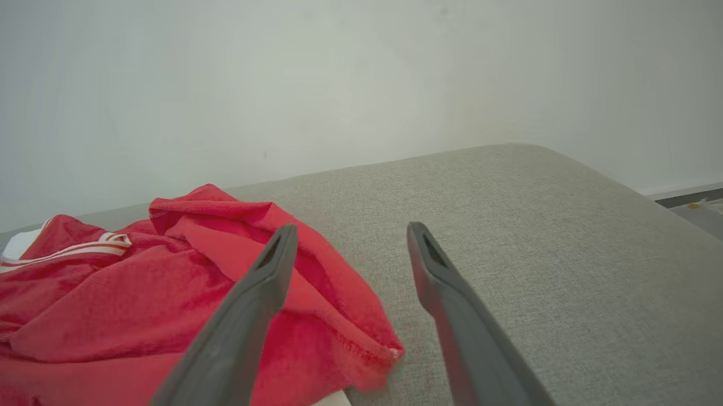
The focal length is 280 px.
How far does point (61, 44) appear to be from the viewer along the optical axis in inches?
17.55

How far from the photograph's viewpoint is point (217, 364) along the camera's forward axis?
6.1 cm

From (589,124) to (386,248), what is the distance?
2.022 ft

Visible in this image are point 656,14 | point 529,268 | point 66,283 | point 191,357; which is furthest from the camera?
point 656,14

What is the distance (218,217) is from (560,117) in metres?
0.667

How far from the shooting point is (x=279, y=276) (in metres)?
0.091

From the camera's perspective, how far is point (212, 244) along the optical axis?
247mm

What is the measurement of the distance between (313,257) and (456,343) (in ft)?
0.561

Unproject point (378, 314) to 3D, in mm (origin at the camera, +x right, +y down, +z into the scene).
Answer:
(10, 62, 190)

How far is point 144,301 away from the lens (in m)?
0.212

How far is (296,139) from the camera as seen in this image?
563 mm

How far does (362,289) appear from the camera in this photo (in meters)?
0.201

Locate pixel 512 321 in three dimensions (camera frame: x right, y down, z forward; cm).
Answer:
(9.8, 6.4, 18.2)

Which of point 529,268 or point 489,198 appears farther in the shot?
point 489,198

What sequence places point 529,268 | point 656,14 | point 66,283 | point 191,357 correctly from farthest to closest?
point 656,14
point 66,283
point 529,268
point 191,357

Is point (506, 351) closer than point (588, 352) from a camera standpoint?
Yes

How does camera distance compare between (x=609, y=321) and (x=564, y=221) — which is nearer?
(x=609, y=321)

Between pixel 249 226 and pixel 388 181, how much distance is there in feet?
0.610

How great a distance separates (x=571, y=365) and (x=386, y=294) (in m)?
0.120

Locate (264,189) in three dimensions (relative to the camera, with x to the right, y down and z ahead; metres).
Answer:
(-0.146, -0.052, 0.406)

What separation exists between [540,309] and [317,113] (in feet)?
1.628

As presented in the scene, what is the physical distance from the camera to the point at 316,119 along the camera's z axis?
547 mm

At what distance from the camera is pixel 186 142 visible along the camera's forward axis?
1.799ft
